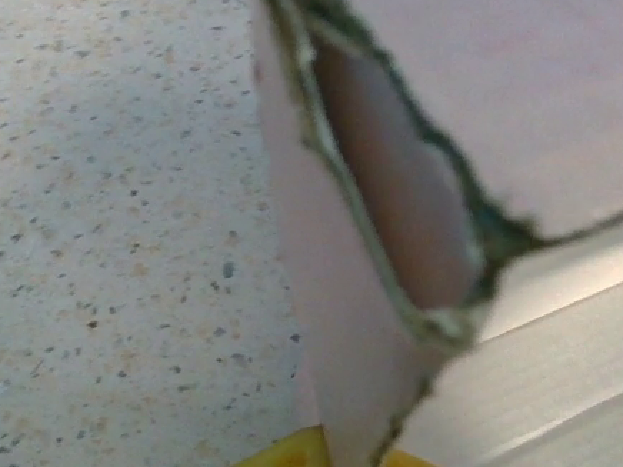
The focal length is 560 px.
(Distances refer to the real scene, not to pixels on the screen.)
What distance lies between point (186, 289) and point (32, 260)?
0.05m

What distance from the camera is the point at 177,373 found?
0.15m

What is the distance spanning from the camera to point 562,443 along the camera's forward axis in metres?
0.15

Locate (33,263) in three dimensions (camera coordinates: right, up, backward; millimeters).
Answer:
(-82, -9, -166)

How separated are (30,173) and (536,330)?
16.8cm

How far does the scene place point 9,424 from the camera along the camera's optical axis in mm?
142

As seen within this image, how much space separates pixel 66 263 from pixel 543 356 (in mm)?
146

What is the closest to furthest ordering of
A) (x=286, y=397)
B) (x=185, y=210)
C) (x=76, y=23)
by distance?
1. (x=286, y=397)
2. (x=185, y=210)
3. (x=76, y=23)

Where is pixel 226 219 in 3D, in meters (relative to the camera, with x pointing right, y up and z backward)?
(-0.027, 0.004, -0.179)

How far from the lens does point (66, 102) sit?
0.20 meters

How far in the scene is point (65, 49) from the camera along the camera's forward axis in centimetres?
21.1

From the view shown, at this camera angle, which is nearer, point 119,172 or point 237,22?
point 119,172

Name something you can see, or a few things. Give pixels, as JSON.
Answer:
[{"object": "paper box", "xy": [356, 353]}]

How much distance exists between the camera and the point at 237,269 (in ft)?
0.56

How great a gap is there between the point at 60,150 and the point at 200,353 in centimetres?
8.6

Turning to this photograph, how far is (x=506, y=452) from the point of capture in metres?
0.15

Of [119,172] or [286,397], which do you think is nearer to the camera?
[286,397]

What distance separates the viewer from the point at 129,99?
20.1 centimetres
